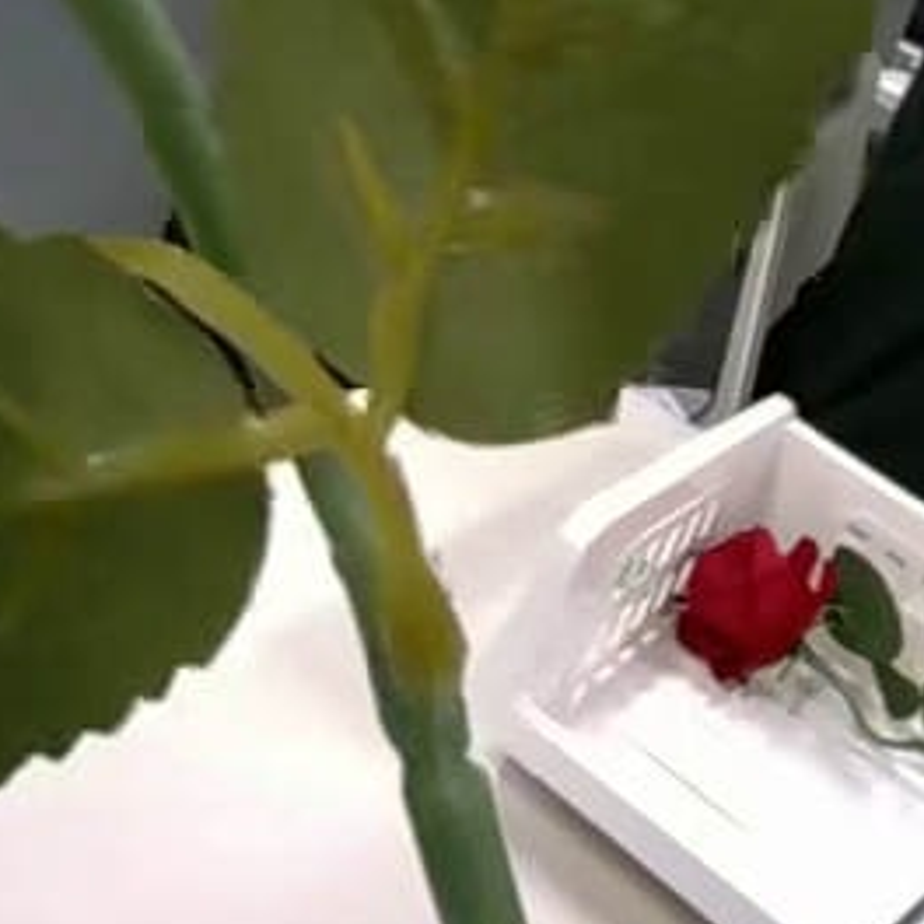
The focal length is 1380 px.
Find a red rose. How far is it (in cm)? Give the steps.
Location: (743, 607)
Opposite edges: (697, 653), (811, 539)
Apparent span = √((811 − 697)² + (653 − 539)²) = 161 px
Actual span ≈ 8.9 cm
Distance from the camera = focal length × actual span ÷ apparent span = 1380 × 8.9 ÷ 161 = 76.3 cm
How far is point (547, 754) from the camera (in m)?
0.592
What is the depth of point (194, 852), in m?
0.517
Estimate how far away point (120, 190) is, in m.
2.797
